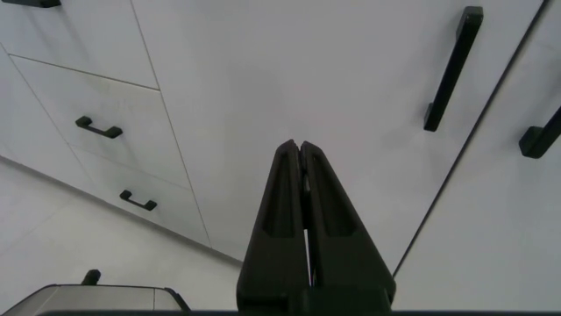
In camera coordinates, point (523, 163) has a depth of 10.3 inches.
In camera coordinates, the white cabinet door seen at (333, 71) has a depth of 10.9 inches.
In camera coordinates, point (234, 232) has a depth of 23.0 inches.
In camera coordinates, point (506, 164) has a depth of 10.5 inches.
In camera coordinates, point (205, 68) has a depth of 13.3 inches.
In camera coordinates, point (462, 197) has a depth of 12.3 inches.
